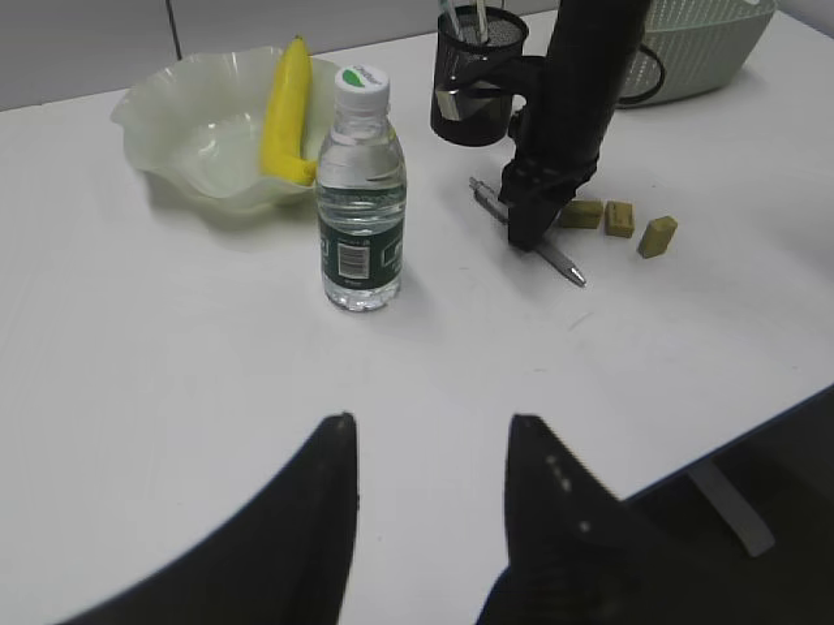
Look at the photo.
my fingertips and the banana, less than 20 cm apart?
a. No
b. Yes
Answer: a
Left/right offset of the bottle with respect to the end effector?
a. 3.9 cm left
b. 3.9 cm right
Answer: a
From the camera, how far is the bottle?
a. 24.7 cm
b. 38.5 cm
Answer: b
